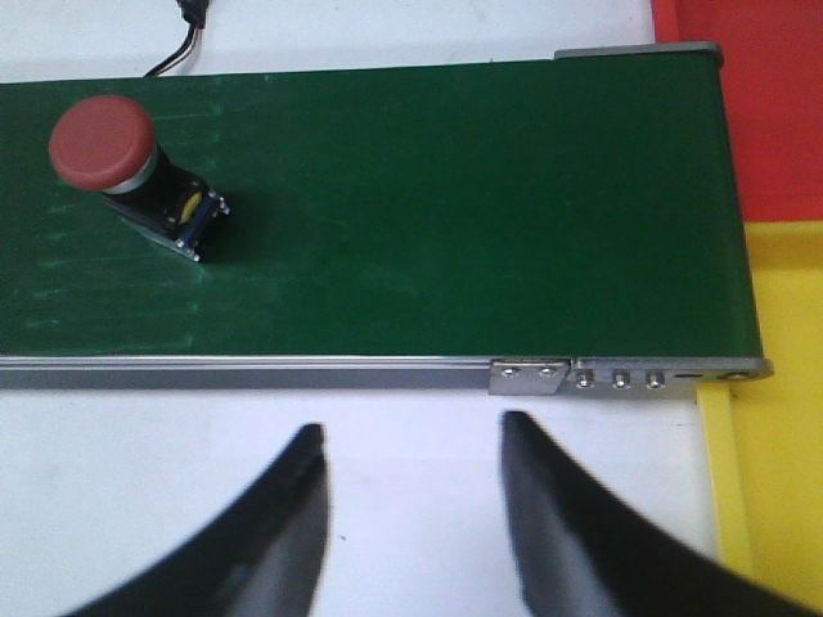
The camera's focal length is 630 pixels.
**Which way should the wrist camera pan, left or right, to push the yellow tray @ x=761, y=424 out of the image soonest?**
Left

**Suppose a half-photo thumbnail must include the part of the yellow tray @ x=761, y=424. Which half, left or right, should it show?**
Right

